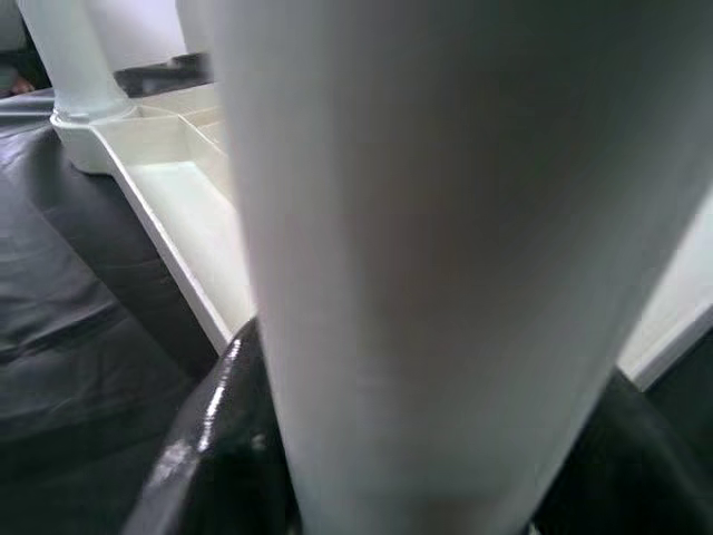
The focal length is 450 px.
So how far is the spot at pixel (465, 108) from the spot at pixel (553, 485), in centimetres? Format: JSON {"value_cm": 5.5}
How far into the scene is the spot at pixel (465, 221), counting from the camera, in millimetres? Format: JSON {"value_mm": 44}
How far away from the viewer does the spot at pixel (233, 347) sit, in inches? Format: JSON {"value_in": 2.8}
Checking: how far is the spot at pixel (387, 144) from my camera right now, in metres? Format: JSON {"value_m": 0.043}
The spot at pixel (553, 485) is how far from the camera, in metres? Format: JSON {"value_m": 0.064}
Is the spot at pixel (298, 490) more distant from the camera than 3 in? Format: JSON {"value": false}
